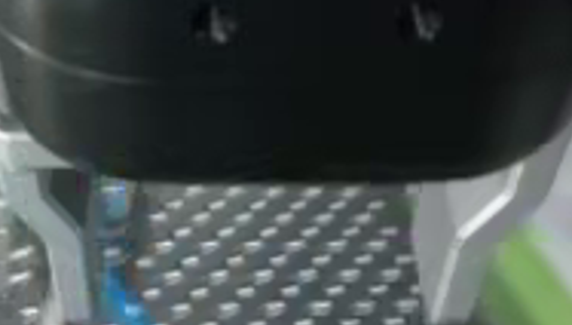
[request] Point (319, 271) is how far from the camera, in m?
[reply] 0.405 m.
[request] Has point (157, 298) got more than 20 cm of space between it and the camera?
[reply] Yes.
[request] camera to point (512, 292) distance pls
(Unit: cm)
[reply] 42.2 cm.
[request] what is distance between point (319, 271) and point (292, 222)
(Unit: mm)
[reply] 35 mm.
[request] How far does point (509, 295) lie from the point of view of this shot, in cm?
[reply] 42.0 cm.
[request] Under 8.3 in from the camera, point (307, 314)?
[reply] No.
